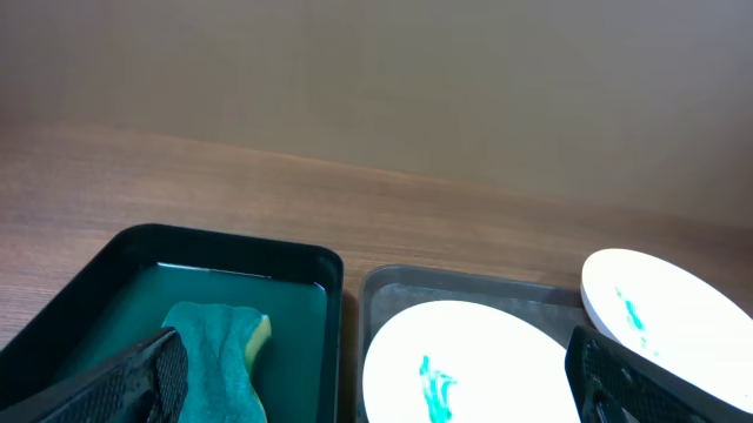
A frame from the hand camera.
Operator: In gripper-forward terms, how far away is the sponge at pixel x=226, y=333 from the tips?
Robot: 4.7 inches
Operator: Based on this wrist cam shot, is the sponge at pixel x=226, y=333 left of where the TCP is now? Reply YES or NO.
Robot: YES
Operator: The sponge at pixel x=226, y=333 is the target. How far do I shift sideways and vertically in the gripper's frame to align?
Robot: 3.9 inches left, then 4.4 inches down
